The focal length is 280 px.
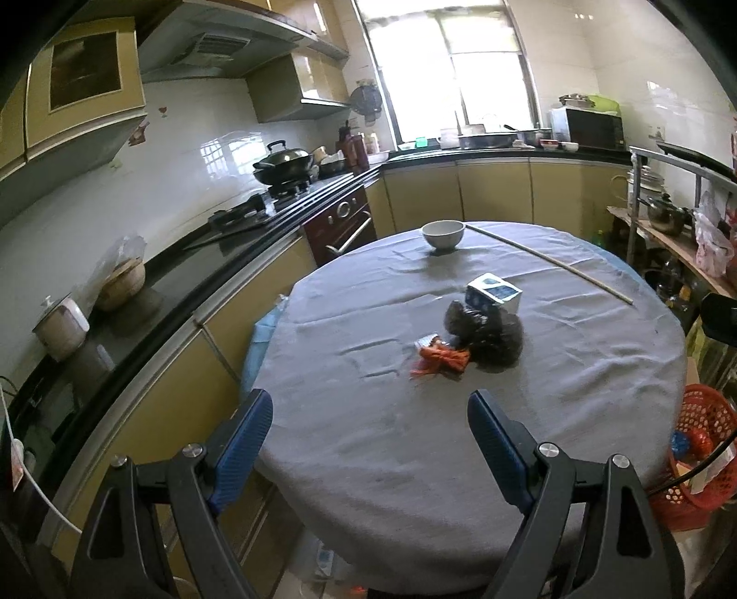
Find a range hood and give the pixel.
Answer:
[217, 49]

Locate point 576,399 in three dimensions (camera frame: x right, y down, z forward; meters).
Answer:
(0.264, 0.105, 0.276)

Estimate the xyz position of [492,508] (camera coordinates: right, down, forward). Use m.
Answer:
(0.123, 0.190, 0.213)

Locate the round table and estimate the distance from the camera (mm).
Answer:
(369, 438), 323 mm

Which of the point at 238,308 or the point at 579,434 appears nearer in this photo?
the point at 579,434

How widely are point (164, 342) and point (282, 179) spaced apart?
0.971 metres

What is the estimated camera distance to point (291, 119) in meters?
1.508

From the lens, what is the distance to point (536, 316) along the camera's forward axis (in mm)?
419

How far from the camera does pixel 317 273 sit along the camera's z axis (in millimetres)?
766

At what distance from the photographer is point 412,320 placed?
49.7 cm

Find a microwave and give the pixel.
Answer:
[587,127]

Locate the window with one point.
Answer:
[442,69]

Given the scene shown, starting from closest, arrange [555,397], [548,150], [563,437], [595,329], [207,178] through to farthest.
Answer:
[563,437]
[555,397]
[595,329]
[207,178]
[548,150]

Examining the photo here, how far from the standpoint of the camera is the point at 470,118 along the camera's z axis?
161.9 centimetres

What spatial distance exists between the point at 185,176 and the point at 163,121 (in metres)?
0.288

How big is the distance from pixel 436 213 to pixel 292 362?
4.506 feet

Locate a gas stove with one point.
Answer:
(263, 203)

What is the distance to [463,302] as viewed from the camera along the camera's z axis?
501 millimetres

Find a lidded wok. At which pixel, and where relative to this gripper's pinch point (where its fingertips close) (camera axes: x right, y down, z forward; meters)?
(282,164), offset (-0.369, -0.694, 0.931)

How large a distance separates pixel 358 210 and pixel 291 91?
83.6cm

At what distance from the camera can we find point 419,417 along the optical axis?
0.333 meters

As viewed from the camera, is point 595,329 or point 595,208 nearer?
point 595,329

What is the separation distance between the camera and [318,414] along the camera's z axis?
37.2cm
